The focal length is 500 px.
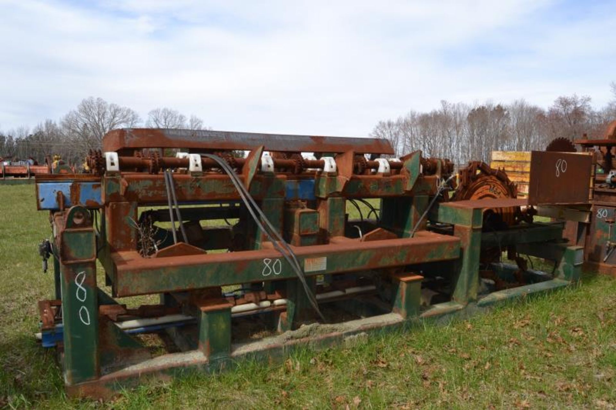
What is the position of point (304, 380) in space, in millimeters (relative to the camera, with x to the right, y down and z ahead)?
(-24, 1156, 3270)

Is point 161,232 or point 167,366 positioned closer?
point 167,366

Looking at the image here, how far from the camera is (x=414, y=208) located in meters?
4.55

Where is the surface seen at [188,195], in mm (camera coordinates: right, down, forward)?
(-831, -65, 3453)

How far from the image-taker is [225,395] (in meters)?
3.04

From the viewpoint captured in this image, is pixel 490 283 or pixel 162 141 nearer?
pixel 162 141

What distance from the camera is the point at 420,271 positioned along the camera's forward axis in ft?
17.4

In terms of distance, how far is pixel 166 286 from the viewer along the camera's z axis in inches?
120

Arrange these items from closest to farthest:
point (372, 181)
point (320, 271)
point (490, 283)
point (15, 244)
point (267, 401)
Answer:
1. point (267, 401)
2. point (320, 271)
3. point (372, 181)
4. point (490, 283)
5. point (15, 244)

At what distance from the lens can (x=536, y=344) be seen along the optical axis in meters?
4.04

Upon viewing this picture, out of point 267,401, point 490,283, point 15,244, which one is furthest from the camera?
point 15,244

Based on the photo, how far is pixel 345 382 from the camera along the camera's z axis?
129 inches

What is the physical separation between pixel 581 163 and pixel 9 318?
580 cm

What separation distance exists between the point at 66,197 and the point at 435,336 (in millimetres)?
2961

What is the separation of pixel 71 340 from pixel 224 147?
6.32ft

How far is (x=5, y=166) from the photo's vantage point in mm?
29016

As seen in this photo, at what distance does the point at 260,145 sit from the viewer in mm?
4281

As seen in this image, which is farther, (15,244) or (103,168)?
(15,244)

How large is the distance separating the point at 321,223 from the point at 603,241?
15.5ft

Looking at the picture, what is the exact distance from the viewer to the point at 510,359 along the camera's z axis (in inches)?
147

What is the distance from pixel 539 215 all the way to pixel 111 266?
4.73 m

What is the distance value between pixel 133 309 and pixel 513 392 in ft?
9.03

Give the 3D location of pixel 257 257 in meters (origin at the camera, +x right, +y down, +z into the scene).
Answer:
(-0.34, 0.35, 3.33)
